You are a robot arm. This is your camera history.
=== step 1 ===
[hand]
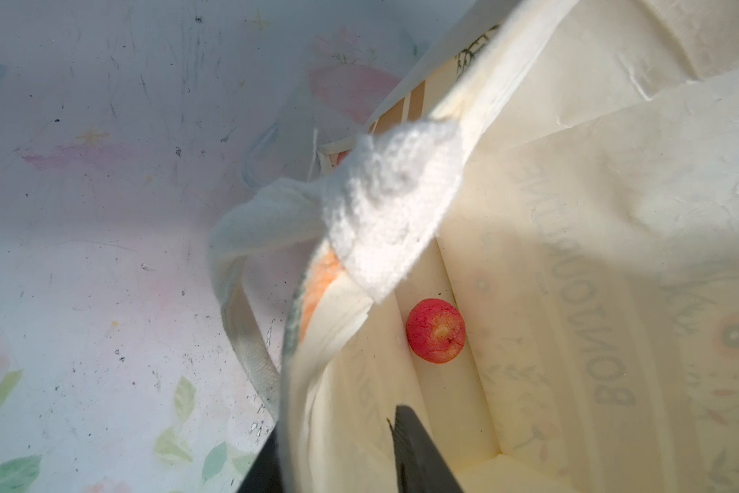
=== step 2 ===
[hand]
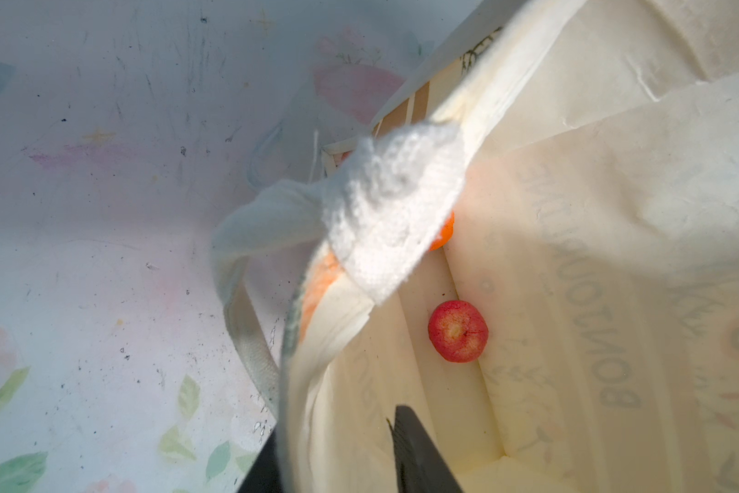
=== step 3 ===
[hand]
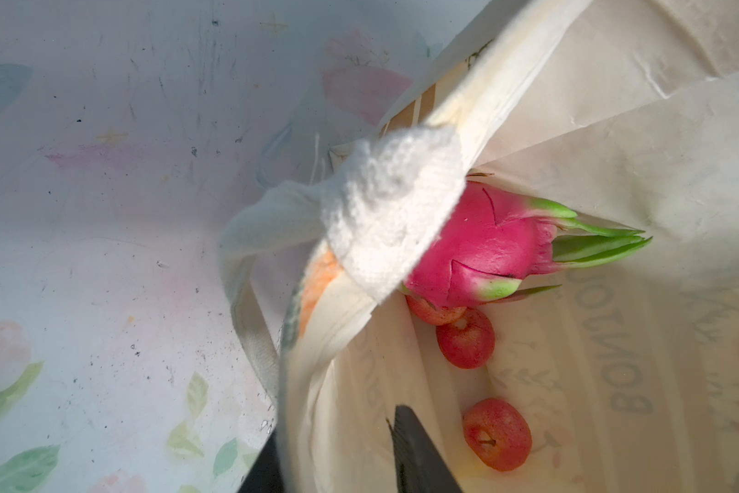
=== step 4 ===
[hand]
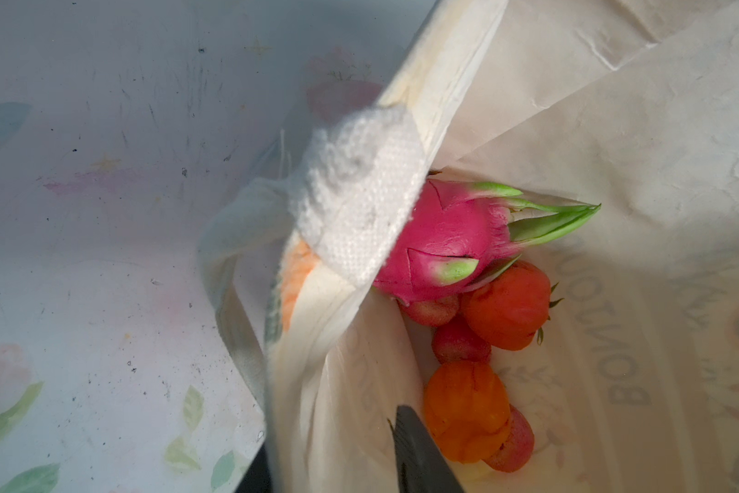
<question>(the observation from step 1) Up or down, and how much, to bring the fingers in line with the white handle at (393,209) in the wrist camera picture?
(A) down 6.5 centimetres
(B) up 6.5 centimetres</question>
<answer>(B)</answer>
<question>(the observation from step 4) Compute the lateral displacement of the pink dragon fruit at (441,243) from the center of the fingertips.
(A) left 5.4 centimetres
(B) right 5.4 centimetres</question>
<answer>(B)</answer>
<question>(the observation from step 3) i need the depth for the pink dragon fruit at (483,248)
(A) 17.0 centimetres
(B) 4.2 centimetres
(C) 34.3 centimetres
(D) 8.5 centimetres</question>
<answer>(A)</answer>
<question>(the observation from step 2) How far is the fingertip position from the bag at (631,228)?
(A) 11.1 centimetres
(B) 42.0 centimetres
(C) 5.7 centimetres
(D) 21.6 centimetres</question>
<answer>(D)</answer>
